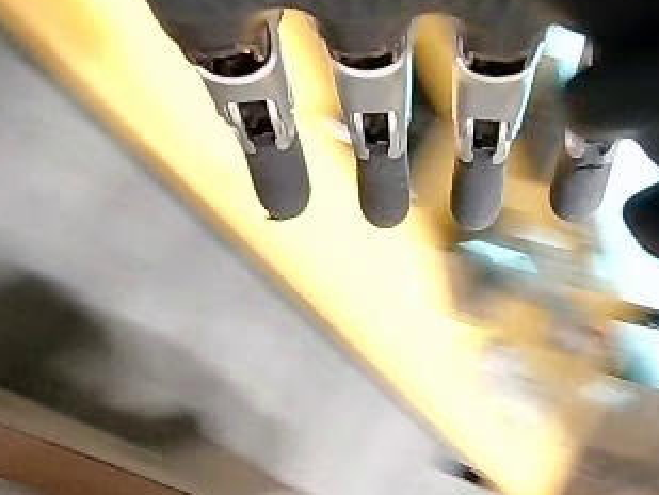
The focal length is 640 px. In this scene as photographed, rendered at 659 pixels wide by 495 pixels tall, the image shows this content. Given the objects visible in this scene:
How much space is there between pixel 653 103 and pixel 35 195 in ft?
2.151

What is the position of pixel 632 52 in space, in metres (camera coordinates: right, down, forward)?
(0.028, -0.018, 0.059)

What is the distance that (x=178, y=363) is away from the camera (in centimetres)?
77.7

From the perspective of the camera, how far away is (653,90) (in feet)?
0.188

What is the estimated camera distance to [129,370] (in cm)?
73.6

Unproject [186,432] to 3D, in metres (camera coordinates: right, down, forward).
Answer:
(-0.172, 0.227, 0.800)

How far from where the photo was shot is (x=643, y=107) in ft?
0.194

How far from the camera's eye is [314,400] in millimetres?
941

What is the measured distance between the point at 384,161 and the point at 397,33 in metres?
0.060

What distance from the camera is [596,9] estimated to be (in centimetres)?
6.1

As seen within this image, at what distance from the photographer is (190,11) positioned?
96mm

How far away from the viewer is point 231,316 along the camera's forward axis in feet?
2.679

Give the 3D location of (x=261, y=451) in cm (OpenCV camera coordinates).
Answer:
(-9.3, 28.3, 88.8)

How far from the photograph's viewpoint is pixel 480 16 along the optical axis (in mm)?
87
